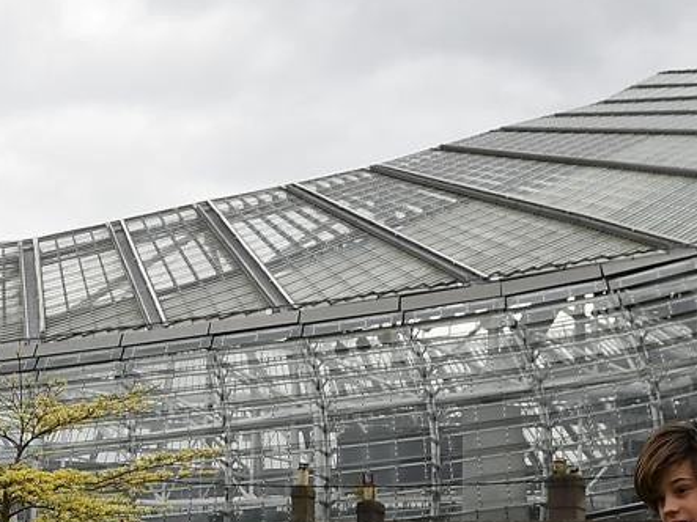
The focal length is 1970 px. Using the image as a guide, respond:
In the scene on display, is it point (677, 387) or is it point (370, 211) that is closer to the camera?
point (677, 387)

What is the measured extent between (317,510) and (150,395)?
526 cm

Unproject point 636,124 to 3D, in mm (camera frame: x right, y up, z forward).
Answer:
(8613, 4064, 60495)

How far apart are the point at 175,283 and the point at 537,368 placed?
12.2 m

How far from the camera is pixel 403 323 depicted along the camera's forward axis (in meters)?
46.9

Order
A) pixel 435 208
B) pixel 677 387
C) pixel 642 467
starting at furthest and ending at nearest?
1. pixel 435 208
2. pixel 677 387
3. pixel 642 467

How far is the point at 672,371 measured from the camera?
44030 millimetres

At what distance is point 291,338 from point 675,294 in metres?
9.04

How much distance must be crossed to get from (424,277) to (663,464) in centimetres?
4151

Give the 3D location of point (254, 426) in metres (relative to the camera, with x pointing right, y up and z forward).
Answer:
(-2.20, -3.88, 46.08)

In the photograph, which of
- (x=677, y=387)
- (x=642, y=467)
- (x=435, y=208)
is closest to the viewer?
(x=642, y=467)

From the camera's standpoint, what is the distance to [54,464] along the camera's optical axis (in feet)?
153

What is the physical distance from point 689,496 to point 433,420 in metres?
37.4

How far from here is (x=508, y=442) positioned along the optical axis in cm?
4398

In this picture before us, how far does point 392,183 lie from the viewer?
195 ft

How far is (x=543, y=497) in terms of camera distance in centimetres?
4344

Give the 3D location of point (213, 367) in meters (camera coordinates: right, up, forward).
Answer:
(-3.26, -2.56, 47.45)

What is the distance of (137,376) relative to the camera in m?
47.9

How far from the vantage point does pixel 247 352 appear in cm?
4750

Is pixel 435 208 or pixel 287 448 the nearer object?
pixel 287 448

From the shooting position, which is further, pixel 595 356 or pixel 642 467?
pixel 595 356

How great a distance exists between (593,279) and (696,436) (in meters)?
38.9

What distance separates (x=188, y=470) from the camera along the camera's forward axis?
44.3 m
